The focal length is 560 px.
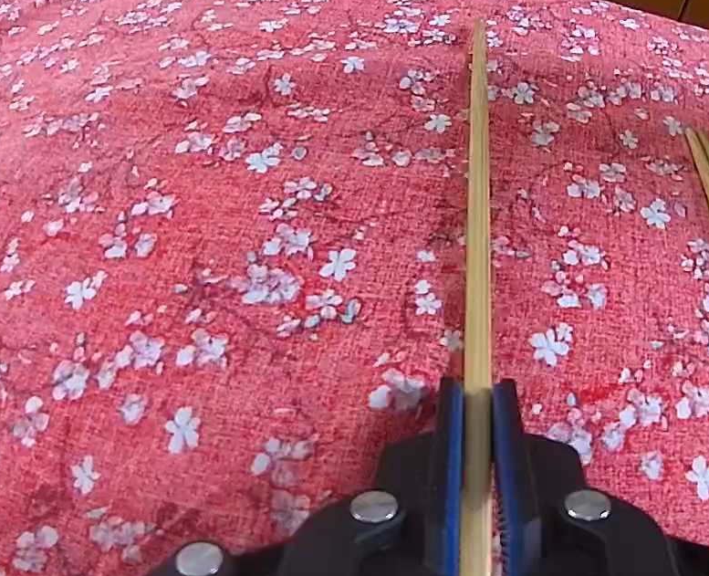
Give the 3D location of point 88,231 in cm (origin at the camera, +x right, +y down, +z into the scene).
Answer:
(-8.3, -1.6, 15.9)

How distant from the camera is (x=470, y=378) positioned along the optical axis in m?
0.128

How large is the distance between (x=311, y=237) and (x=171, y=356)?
0.168 ft

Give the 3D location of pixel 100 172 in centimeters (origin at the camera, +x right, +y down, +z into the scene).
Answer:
(-8.7, -3.7, 17.3)

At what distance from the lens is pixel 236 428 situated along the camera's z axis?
0.124 m

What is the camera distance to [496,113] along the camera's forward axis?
19.2cm

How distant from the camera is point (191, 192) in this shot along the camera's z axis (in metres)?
0.167

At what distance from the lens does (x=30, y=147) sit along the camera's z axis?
181 millimetres

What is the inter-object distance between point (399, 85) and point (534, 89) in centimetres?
5.4

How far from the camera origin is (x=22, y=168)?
0.572 feet

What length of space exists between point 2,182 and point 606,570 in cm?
20.7

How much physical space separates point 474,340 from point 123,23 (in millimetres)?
223

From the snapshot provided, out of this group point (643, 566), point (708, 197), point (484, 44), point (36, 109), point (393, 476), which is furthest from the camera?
point (484, 44)

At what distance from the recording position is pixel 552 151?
18.1cm

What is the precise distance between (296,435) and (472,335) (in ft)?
0.160

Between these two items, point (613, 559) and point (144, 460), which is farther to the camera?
point (144, 460)

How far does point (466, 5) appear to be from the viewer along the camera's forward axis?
0.797 ft

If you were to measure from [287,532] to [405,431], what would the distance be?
0.115 ft

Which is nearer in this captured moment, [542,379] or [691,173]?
[542,379]

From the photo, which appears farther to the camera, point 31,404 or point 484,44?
point 484,44

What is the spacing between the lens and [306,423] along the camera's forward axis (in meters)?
0.125

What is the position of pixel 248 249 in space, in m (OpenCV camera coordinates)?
(-0.030, -0.010, 0.154)

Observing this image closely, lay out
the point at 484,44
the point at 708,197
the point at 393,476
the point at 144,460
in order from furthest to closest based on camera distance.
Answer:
1. the point at 484,44
2. the point at 708,197
3. the point at 144,460
4. the point at 393,476
